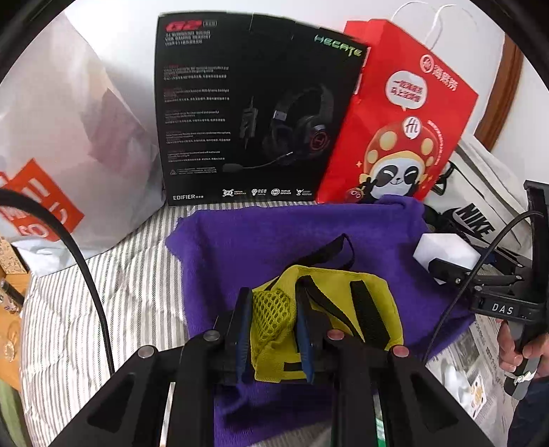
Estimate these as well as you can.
sensor-to-striped bed near <133, 276> distance:
19.2 centimetres
depth reading for the purple towel near <261, 241>:
23.4 centimetres
spatial distance the striped bed near <133, 276> to the purple towel near <261, 241>:
14.7 centimetres
